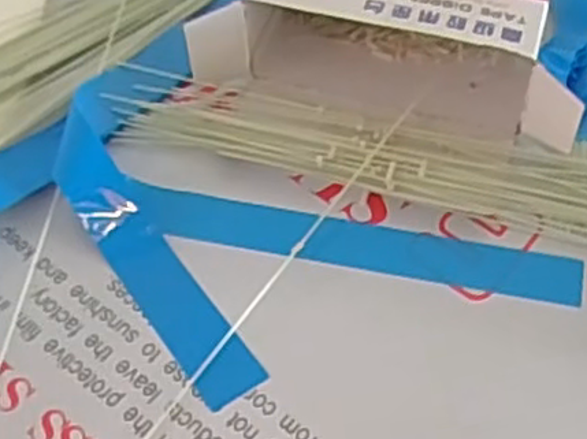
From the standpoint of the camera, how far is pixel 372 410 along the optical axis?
0.526 m

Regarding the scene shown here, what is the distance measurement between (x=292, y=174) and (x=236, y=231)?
0.206ft

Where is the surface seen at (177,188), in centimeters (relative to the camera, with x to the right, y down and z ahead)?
(-8.0, -2.1, 62.6)

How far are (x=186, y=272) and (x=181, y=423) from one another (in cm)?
10.6

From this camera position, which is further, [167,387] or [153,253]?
[153,253]

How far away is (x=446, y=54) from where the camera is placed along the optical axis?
0.700 m

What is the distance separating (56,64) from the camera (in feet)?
2.258

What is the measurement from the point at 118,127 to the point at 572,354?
35.6 centimetres

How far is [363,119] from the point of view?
0.644m

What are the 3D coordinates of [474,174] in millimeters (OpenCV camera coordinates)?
(128, -32, 619)

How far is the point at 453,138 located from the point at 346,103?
8.4 cm

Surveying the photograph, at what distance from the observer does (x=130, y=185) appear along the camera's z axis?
620 millimetres

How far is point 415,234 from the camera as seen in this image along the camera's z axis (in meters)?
0.605

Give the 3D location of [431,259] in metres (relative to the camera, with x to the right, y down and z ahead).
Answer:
(0.093, 0.027, 0.592)

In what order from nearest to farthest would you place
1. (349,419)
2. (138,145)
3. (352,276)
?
(349,419) → (352,276) → (138,145)

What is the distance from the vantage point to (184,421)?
1.729 feet

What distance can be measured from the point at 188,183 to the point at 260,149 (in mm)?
57

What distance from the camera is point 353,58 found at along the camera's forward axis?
0.704m

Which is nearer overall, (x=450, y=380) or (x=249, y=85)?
(x=450, y=380)

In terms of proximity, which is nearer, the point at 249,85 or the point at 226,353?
the point at 226,353

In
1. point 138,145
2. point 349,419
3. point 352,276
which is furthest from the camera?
point 138,145

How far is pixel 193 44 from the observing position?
0.652 m

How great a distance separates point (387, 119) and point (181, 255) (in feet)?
0.583
